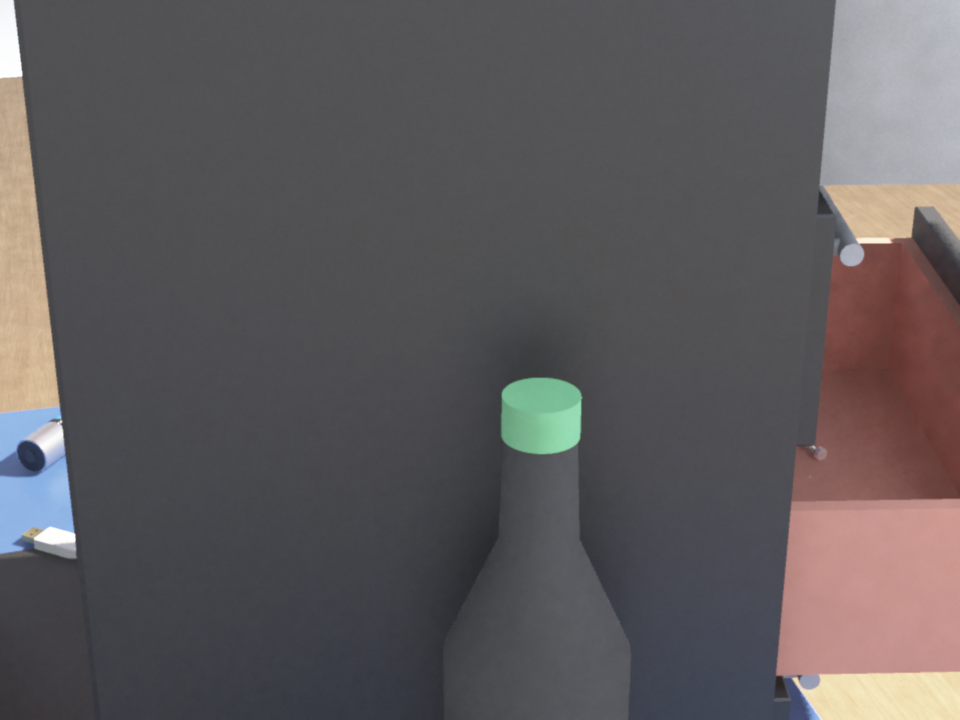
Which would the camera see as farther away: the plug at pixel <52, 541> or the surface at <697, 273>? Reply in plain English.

The plug at pixel <52, 541> is the farther one.

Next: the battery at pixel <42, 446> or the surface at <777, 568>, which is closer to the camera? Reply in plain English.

The surface at <777, 568>, by the look of it.

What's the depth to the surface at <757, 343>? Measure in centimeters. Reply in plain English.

The depth is 70.3 cm.

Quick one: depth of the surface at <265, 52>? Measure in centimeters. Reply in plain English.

64.6 cm.

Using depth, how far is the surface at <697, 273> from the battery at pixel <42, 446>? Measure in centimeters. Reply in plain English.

Straight line: 65.9 cm.

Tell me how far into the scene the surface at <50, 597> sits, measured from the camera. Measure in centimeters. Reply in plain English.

Somewhere near 108.1 cm.

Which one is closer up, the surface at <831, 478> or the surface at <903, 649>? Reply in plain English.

The surface at <903, 649> is nearer.

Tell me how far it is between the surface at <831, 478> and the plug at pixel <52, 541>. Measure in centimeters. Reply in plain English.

Just about 50.0 cm.

